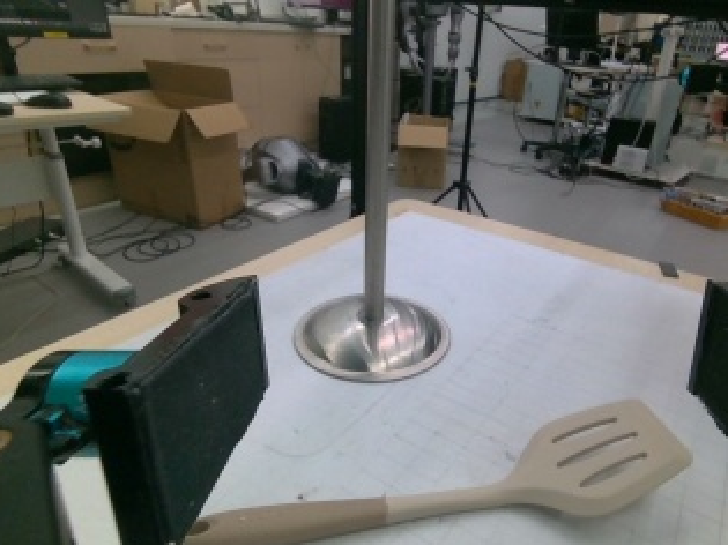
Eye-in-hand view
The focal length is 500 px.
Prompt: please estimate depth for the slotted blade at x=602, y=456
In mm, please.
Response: about 320 mm

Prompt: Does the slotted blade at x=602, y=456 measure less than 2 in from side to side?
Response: no

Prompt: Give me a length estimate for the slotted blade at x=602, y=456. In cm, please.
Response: about 10.2 cm

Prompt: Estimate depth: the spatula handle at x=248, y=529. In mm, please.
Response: about 280 mm

